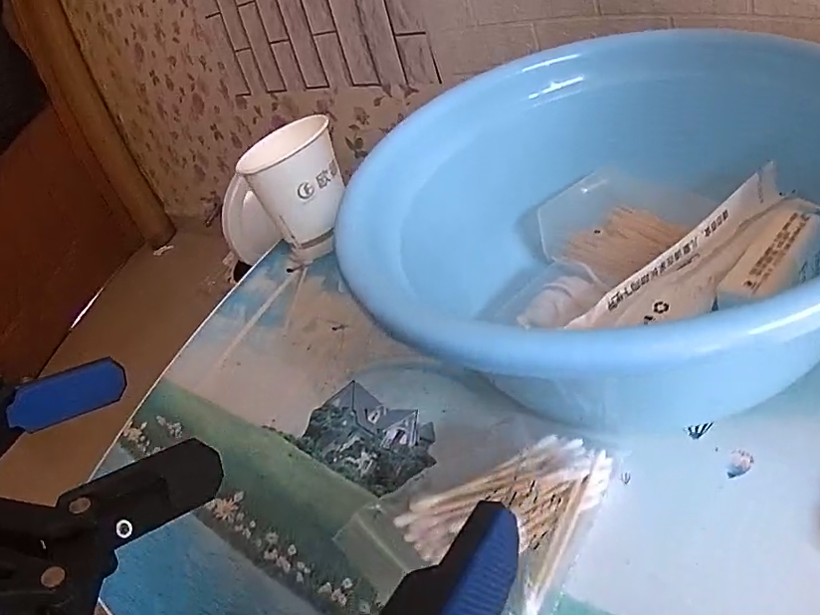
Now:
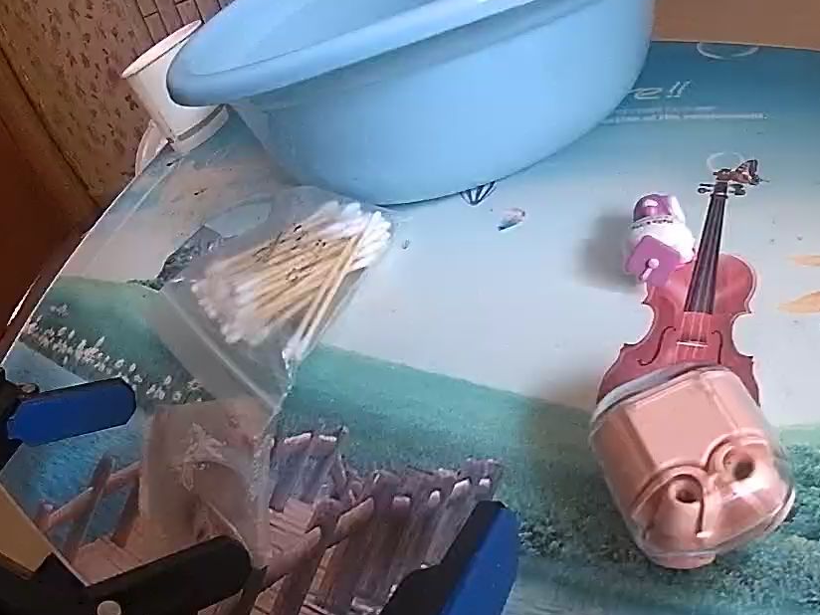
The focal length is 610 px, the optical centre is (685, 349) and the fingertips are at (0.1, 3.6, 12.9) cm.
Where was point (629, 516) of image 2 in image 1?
out of view
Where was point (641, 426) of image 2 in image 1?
out of view
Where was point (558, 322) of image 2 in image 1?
[804, 595]
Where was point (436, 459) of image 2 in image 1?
out of view
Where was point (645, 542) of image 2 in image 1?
out of view
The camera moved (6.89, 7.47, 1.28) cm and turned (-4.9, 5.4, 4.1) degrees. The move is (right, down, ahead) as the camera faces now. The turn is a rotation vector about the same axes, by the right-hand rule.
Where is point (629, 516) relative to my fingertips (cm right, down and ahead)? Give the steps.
Match in image 1: out of view, so can't triangulate
Depth: about 13.3 cm
Right of the camera: about -1.3 cm
Down from the camera: about 3.8 cm
Offset = (right, down, depth) - fingertips = (-1.3, 3.8, 13.3) - (0.1, 3.6, 12.9) = (-1.4, 0.2, 0.4) cm
Would closing now pinch that exact spot? yes
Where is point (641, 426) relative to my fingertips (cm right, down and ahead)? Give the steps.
Match in image 1: out of view, so can't triangulate
Depth: about 13.8 cm
Right of the camera = (x - centre x) * depth / focal length = (641 - 685) * 13.8 / 610 = -1.0 cm
Down from the camera = (y - centre y) * depth / focal length = (426 - 349) * 13.8 / 610 = 1.7 cm
Offset = (right, down, depth) - fingertips = (-1.0, 1.7, 13.8) - (0.1, 3.6, 12.9) = (-1.1, -1.9, 0.9) cm
Would closing now pinch that exact spot? maybe
